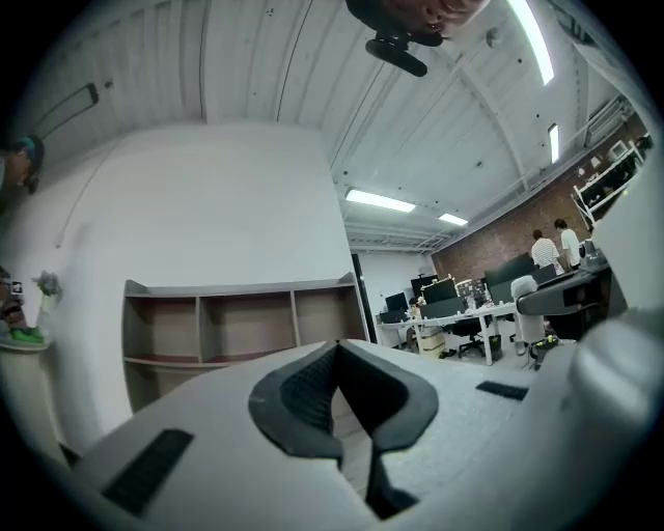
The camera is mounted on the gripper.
Any idea how far point (204, 364) is from point (230, 282)? [metres] -> A string stretched from point (204, 364) to point (230, 282) would measure 0.33 m.
Between point (320, 131) and point (463, 230), which is at greater depth? -> Checking point (320, 131) against point (463, 230), the farther from the camera turns out to be point (463, 230).
Work out how far point (458, 274) is from the camera's viewpoint. [metres] -> From where the picture was taken, point (458, 274) is about 4.86 m away.
How far is point (463, 230) from point (422, 252)? [metres] -> The segment joining point (463, 230) and point (422, 252) has a length of 1.70 m.
Let me know the depth of point (204, 364). [metres] -> Looking through the camera, point (204, 364) is about 0.33 m away.
